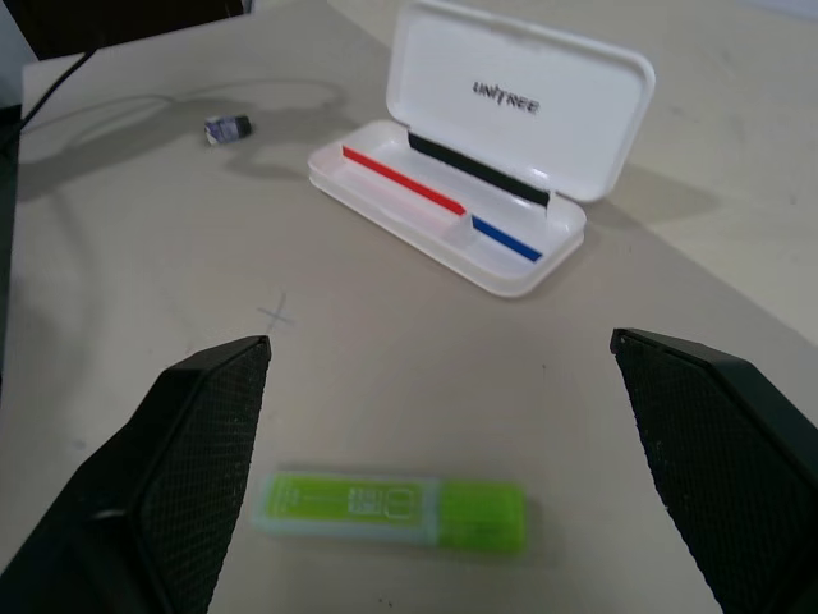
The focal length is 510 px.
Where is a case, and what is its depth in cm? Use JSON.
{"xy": [520, 114], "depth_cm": 32.9}
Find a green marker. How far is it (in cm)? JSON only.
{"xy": [458, 514], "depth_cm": 19.8}
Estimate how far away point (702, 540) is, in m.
0.072
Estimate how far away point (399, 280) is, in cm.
29.5
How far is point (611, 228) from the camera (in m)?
0.318
